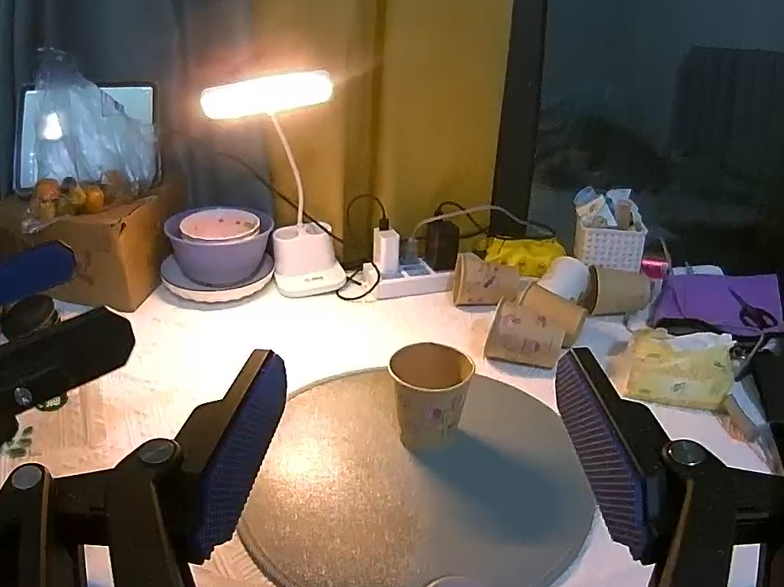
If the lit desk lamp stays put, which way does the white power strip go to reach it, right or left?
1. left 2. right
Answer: 1.
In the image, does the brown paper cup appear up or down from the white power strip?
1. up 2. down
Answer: 2.
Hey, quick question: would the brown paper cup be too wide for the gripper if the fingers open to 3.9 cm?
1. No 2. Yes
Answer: 2.
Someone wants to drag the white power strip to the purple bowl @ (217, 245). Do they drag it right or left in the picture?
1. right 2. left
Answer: 2.
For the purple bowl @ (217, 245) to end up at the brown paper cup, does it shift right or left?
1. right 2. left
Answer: 1.
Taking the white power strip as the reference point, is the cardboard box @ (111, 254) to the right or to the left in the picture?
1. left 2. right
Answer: 1.
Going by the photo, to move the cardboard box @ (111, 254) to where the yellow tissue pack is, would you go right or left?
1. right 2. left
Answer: 1.
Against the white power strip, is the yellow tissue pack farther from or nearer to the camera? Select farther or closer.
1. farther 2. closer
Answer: 2.
